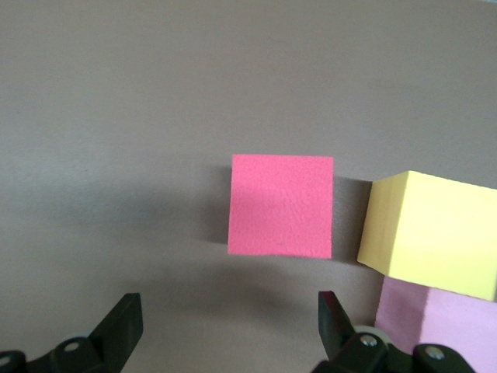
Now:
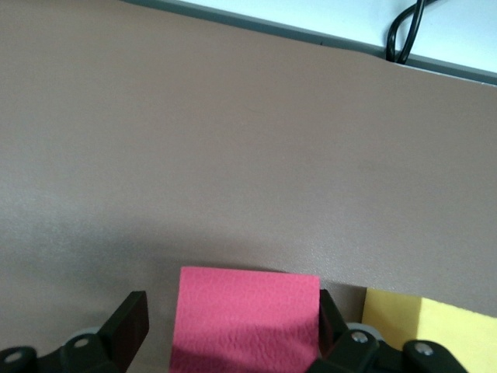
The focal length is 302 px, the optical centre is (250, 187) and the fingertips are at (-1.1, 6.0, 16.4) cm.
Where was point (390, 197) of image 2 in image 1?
[395, 109]
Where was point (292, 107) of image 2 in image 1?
[309, 34]
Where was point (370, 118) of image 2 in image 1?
[377, 40]
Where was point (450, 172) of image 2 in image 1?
[448, 85]
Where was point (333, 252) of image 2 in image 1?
[345, 155]
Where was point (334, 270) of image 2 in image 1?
[345, 169]
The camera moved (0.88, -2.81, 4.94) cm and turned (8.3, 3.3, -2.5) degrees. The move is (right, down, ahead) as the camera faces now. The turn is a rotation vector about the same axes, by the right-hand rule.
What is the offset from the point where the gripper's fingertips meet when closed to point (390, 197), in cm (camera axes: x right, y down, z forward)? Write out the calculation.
Same point in image 1: (395, 109)
Lens distortion: small
With the camera's turn undone = (395, 109) rotated by (-8.3, -3.3, 2.5) degrees = (373, 161)
Shift in y = 161 - 197 = -36 px
Pixels from centre = 161 - 187 = -26 px
Depth = (focal length * move down - pixels from centre * move ahead) / shift = (302 * (-2.81) - (-26) * 4.94) / (-36) = (-848.62 - (-128.44)) / (-36) = -720.18 / (-36) = 20.0 cm
Right of the camera = (x - centre x) * depth / focal length = (390 - 250) * 20.0 / 302 = 9.3 cm
Down from the camera = (y - centre y) * depth / focal length = (197 - 187) * 20.0 / 302 = 0.7 cm
From the fingertips = (right, down, depth) - fingertips = (9.3, 0.7, 20.0) - (-1.1, 6.0, 16.4) = (10.4, -5.3, 3.6) cm
Between the fingers? no
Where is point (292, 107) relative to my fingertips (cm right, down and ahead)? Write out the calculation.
Same point in image 1: (309, 34)
Lens distortion: small, but the parallax is too slight for a reliable depth
Depth ~ 21.6 cm
Right of the camera = (x - centre x) * depth / focal length = (292 - 250) * 21.6 / 302 = 3.0 cm
Down from the camera = (y - centre y) * depth / focal length = (107 - 187) * 21.6 / 302 = -5.7 cm
From the fingertips = (right, down, depth) - fingertips = (3.0, -5.7, 21.6) - (-1.1, 6.0, 16.4) = (4.1, -11.7, 5.2) cm
Between the fingers? no
